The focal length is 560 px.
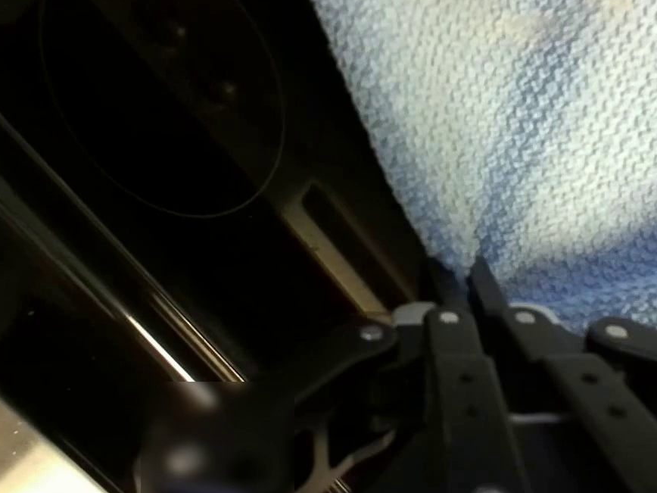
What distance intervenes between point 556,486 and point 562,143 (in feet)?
0.43

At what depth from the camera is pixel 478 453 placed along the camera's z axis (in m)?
0.08

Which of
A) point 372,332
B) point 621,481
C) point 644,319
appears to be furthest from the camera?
point 644,319

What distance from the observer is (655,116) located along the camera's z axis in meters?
0.18

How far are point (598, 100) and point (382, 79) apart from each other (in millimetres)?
74

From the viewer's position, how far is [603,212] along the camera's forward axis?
0.18m

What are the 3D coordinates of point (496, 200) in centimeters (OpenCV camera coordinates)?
(5.6, -1.5, 18.2)

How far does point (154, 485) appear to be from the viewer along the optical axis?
0.265ft

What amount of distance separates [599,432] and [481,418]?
0.69 inches

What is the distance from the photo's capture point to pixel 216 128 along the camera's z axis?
37.6 centimetres

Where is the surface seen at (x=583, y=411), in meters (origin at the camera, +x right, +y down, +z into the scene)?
(0.041, 0.027, 0.088)

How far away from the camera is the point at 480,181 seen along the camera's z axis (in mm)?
183

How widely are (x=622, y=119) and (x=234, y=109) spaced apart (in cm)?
25.4

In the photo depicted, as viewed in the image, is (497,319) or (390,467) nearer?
(390,467)

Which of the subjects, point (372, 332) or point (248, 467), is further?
point (372, 332)

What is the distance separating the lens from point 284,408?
97 millimetres

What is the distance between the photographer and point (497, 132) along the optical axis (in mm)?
184
